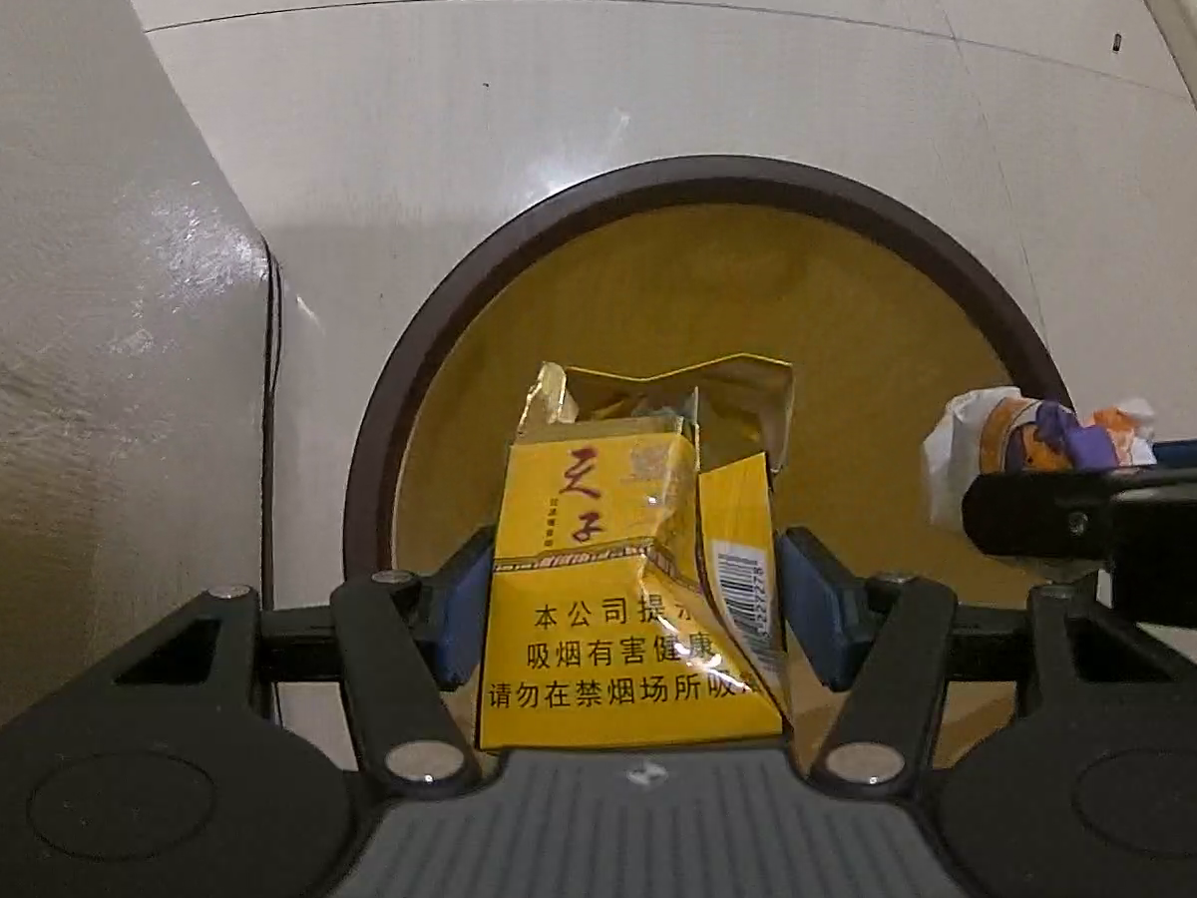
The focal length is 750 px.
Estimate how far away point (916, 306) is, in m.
0.27
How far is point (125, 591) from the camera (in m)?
0.20
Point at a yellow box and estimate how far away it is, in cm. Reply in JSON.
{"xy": [632, 627], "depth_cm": 11.0}
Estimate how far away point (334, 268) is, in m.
0.46
